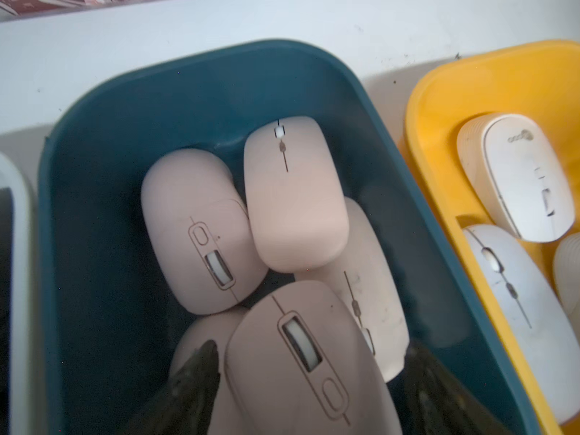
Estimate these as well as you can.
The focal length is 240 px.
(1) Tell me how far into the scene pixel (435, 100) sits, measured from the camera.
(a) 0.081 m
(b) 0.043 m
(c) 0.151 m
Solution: c
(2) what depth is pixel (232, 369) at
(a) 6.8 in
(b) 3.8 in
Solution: b
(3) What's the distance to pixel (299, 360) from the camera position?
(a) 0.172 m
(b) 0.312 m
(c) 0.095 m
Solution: c
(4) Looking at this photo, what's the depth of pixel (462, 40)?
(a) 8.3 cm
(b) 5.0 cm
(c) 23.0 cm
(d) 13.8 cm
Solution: c
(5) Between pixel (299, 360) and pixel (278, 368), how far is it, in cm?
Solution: 0.8 cm
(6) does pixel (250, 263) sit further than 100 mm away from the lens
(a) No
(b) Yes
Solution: b
